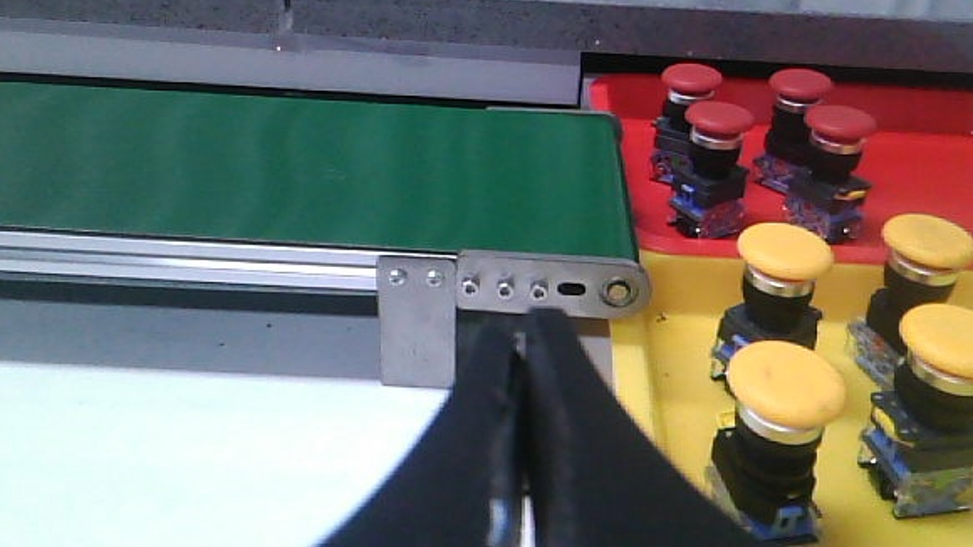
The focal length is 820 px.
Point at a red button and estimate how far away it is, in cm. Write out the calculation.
Position in the image: (686, 78)
Edges: (663, 80), (720, 80)
Size in pixels = 720 - 663 = 57 px
True size: about 3.5 cm
Depth = focal length * true size / size in pixels = 820 * 3.5 / 57 = 50.4 cm
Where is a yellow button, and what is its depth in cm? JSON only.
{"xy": [780, 380], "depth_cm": 27.4}
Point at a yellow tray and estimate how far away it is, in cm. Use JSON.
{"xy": [665, 388], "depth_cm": 37.6}
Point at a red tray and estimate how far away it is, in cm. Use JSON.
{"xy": [967, 158], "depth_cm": 60.1}
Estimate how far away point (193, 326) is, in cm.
40.4
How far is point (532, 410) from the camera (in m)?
0.089
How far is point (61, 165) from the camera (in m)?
0.400
